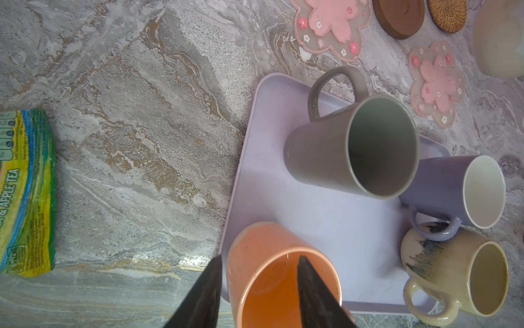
Distance from the claw tips to the flower coaster near <330, 22> is estimated at 32.7 cm.
In the end effector's own frame, reaching the wooden coaster near <399, 14> takes a move of 24.1 cm to the right, 15.6 cm up and 31.7 cm forward.
From the fingertips, the distance to the peach-orange cup comes to 5.7 cm.
